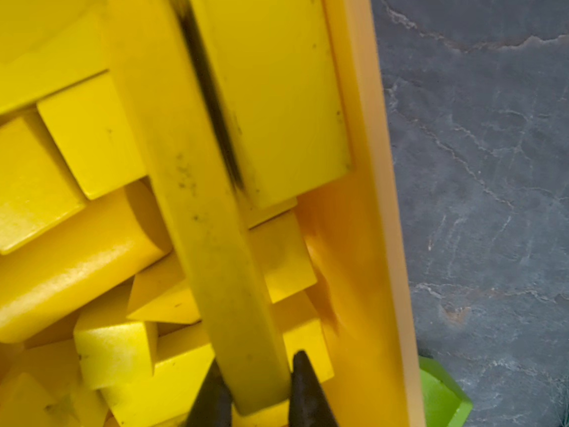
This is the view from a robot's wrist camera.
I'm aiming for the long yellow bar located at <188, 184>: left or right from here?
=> left
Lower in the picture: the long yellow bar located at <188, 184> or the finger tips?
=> the finger tips
